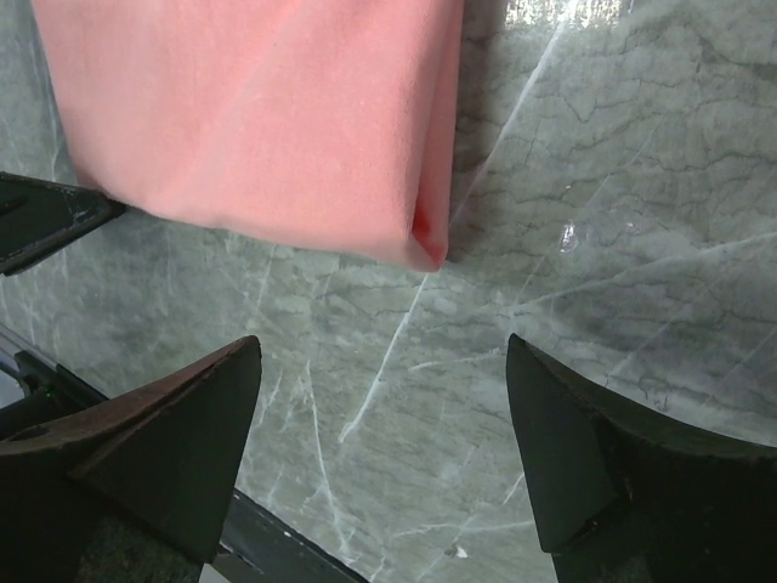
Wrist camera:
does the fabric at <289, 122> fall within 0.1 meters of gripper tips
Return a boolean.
true

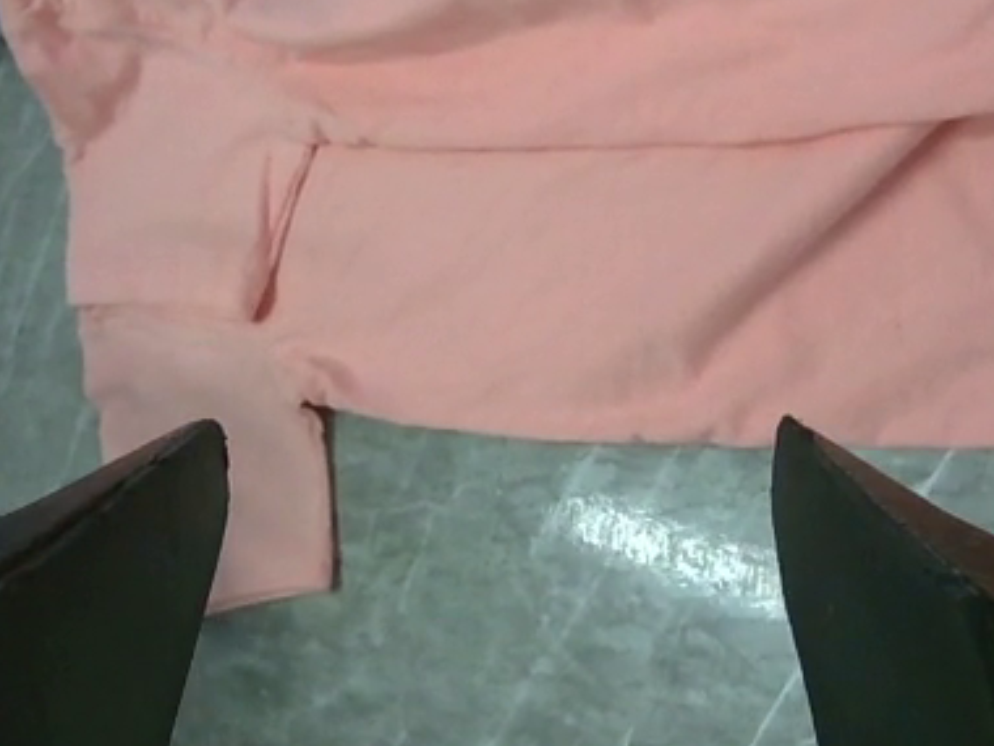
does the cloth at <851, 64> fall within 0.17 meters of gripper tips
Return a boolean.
false

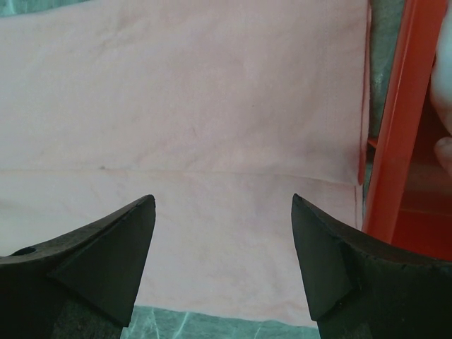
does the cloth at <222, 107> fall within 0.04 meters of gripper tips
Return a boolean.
false

